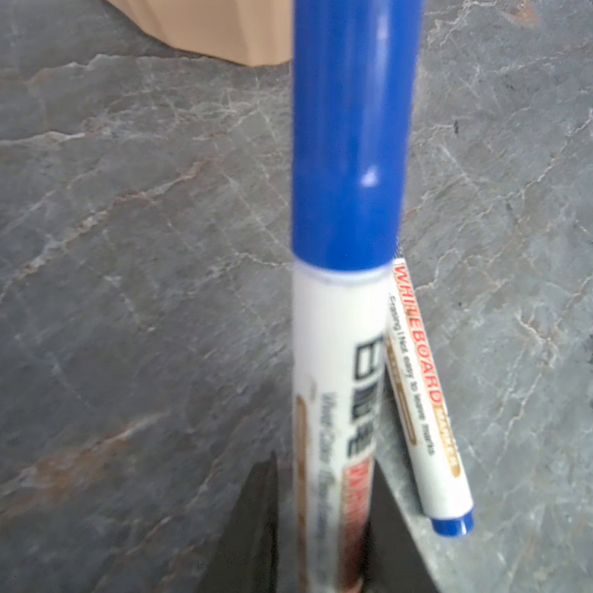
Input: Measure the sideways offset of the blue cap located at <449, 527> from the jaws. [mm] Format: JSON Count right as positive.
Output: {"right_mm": 40}
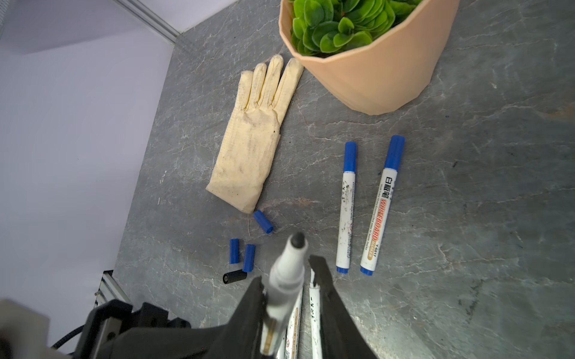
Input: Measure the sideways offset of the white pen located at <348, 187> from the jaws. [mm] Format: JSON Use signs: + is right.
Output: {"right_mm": 67}
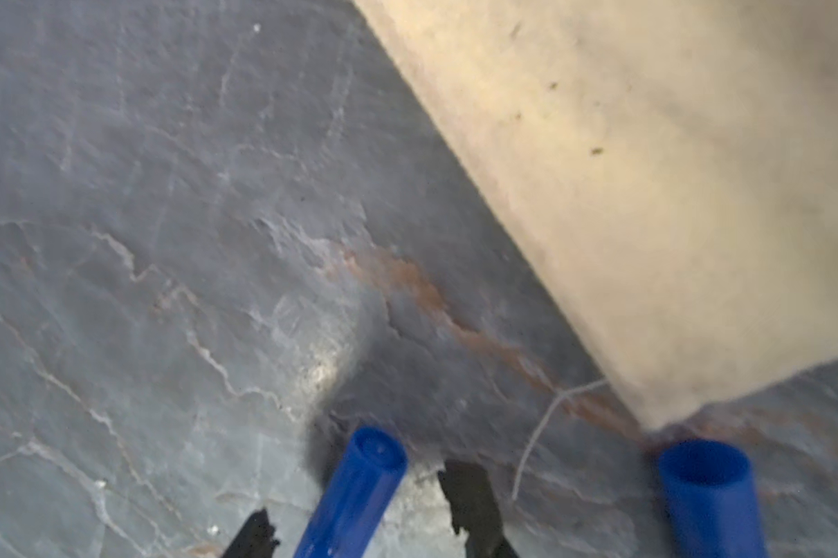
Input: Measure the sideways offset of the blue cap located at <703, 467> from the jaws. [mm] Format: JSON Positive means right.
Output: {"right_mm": 60}
